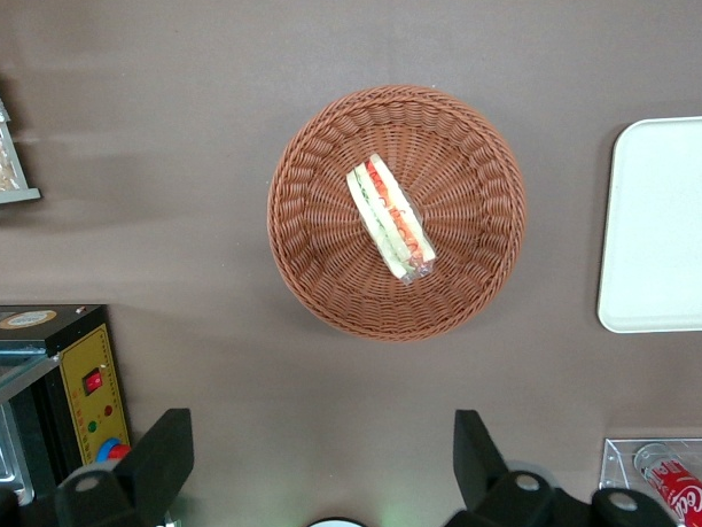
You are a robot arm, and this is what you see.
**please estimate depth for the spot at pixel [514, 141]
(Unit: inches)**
20.7

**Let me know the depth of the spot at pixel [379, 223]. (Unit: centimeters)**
46.9

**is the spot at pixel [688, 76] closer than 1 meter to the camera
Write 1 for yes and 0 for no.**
1

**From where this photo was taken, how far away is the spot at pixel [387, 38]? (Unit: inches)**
19.9

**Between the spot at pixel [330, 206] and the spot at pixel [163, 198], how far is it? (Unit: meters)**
0.215

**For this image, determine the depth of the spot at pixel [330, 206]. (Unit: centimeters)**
54.7

